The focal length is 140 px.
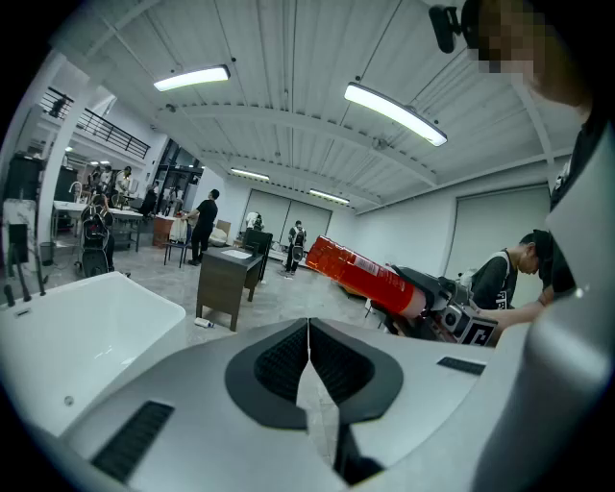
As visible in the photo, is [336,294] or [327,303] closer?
[327,303]

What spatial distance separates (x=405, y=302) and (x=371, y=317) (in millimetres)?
2957

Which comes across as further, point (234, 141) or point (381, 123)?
point (234, 141)

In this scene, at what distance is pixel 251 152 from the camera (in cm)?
309.2

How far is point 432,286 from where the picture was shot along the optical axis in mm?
179

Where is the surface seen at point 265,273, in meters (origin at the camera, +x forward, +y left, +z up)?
(3.658, 1.007, -0.649)

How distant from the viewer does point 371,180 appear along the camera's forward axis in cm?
302.5

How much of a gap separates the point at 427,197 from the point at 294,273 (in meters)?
3.937

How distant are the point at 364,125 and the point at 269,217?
403.4 centimetres

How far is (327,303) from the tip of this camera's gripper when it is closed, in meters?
2.966

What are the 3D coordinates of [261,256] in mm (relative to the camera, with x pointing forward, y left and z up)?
(1978, 597, -108)

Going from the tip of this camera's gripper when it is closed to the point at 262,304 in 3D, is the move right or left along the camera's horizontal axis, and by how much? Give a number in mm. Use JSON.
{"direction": "left", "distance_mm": 644}

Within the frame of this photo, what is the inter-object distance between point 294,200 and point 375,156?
315.5 centimetres

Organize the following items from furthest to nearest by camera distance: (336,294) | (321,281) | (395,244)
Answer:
(321,281) → (336,294) → (395,244)

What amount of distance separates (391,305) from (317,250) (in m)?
0.141

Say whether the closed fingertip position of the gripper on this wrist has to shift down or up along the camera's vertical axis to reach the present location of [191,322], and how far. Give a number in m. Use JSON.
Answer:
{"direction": "down", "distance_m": 0.702}

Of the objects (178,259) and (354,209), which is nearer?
(178,259)

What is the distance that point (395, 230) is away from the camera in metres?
3.162

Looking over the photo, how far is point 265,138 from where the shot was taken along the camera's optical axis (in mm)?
2447

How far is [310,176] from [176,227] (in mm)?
3393

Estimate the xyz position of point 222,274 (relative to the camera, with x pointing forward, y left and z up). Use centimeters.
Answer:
(124.8, 77.1, -24.4)

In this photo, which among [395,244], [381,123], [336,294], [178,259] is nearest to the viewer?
[381,123]

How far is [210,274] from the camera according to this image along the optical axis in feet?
4.053

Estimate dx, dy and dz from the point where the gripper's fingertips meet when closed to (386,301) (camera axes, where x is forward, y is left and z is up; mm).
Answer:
(82, -114, -25)

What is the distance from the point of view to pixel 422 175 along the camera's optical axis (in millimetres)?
1804

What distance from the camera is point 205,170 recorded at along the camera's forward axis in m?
4.709

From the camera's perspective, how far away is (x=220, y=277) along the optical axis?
1249 millimetres
